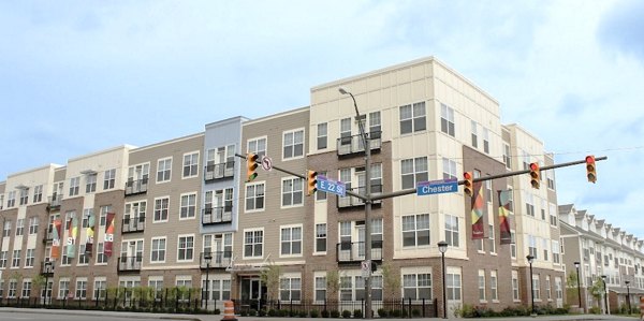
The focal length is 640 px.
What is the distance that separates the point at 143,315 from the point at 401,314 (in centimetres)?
1697

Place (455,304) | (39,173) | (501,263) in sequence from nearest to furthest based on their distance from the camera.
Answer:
(455,304), (501,263), (39,173)

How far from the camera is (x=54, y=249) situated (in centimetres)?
6141

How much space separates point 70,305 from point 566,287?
4651cm

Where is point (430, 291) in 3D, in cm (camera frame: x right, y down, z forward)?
(633, 761, 3703)

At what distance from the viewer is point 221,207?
49250 millimetres

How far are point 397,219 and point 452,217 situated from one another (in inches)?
133

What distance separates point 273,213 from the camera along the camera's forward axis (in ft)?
152

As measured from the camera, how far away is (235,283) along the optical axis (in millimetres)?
46656

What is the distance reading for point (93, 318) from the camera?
3694 centimetres

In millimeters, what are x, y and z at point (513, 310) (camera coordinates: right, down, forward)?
(12897, 10115, 42906)

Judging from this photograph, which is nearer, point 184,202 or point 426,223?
point 426,223

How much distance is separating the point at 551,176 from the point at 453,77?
71.5 feet

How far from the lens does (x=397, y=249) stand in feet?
128

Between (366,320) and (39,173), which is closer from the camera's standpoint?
(366,320)

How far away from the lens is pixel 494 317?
128ft

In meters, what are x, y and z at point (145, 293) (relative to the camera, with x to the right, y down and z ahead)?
(-14.13, 10.65, 51.00)

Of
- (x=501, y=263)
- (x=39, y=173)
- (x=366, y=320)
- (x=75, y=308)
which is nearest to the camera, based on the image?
(x=366, y=320)

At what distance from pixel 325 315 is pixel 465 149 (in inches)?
556

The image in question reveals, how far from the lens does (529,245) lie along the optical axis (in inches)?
2004

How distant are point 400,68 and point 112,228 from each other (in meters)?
30.6

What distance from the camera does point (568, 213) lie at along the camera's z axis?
7844 cm

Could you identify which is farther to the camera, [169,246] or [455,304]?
[169,246]
